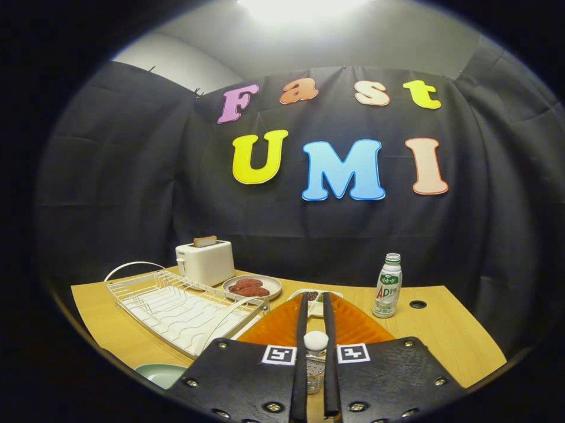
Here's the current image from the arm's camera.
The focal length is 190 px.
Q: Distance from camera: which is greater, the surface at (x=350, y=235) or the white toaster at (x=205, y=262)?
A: surface at (x=350, y=235)
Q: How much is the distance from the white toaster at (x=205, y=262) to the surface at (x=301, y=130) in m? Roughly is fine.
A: 0.74
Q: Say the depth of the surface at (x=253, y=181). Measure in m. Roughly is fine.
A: 0.88
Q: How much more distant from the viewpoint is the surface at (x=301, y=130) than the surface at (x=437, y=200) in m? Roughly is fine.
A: 0.23
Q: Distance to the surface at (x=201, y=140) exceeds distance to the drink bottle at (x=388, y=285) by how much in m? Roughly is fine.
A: 0.65
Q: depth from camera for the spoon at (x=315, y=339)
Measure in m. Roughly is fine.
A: 0.07
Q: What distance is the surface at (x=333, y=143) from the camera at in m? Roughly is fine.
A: 0.77
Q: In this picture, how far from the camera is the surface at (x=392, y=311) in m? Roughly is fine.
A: 0.36
